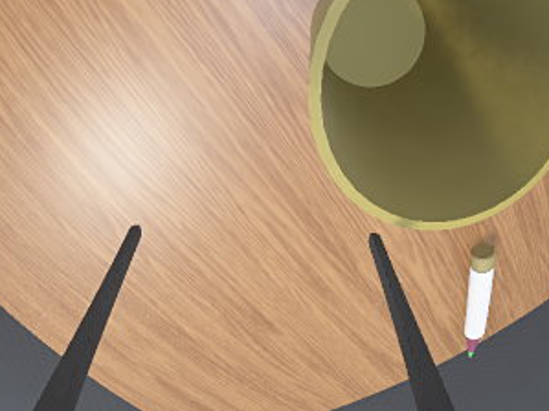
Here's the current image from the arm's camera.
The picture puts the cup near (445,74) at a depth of sixteen centimetres.
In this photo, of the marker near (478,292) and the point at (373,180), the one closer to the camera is the point at (373,180).
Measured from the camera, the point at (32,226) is twenty-three centimetres away.
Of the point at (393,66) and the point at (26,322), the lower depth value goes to the point at (393,66).
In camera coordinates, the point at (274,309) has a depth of twenty-seven centimetres.
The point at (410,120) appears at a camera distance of sixteen centimetres.
